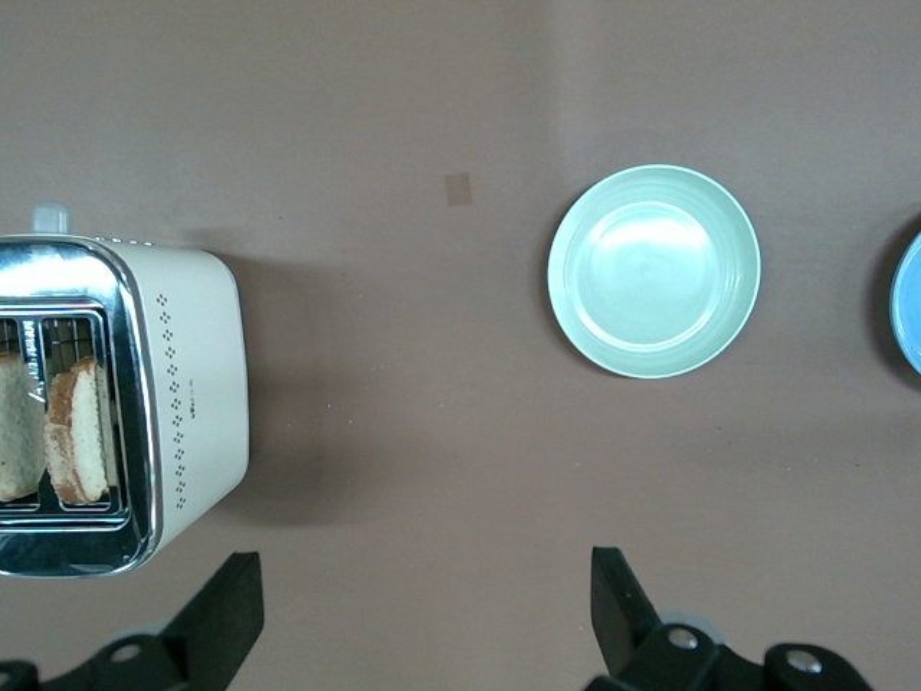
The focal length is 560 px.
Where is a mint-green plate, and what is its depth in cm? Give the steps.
Position in the image: (654, 272)
Edge pixels: (577, 348), (730, 194)
Span in pixels = √((730 - 577)² + (348 - 194)²) = 217 px
True span ≈ 19.8 cm
Distance = focal length × true span / span in pixels = 560 × 19.8 / 217 = 51.1 cm
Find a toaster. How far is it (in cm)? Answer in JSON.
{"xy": [141, 308], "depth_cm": 38.8}
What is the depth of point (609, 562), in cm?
13.6
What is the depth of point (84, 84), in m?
0.535
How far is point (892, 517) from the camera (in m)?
0.566
